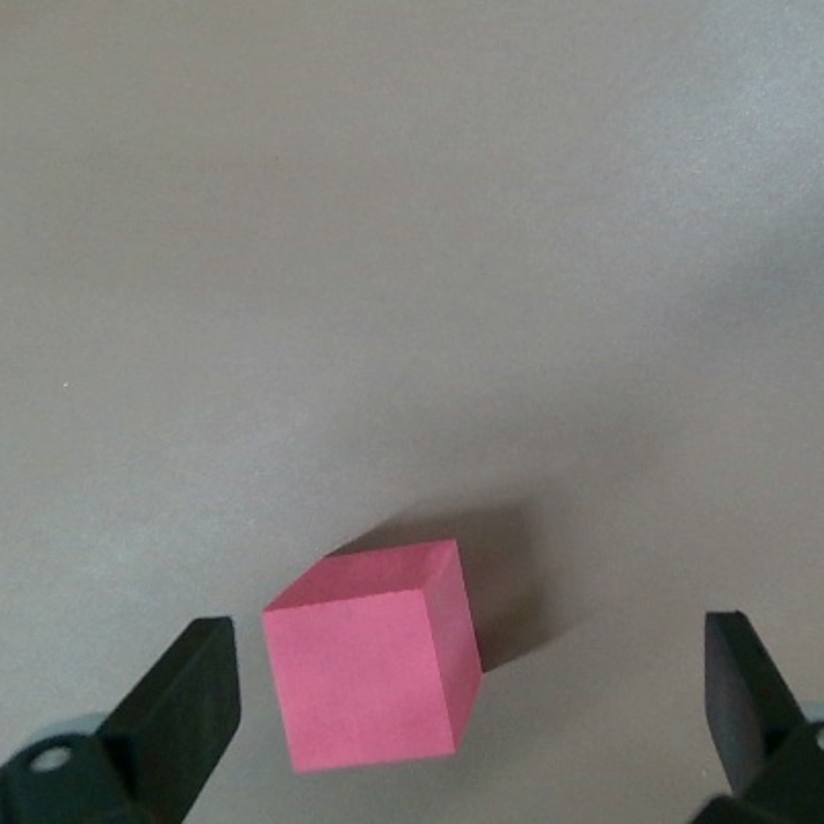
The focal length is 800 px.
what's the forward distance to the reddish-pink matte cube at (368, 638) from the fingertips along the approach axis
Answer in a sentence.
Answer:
The along-axis distance from the fingertips to the reddish-pink matte cube at (368, 638) works out to 10.6 centimeters.
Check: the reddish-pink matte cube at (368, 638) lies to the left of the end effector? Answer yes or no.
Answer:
yes
